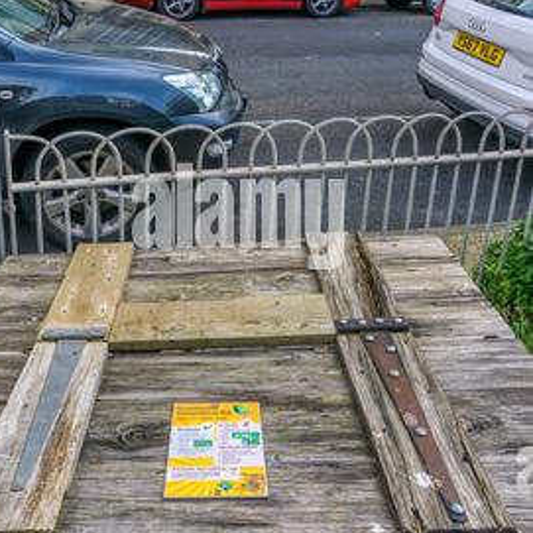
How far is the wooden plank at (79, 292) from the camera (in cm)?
243.2
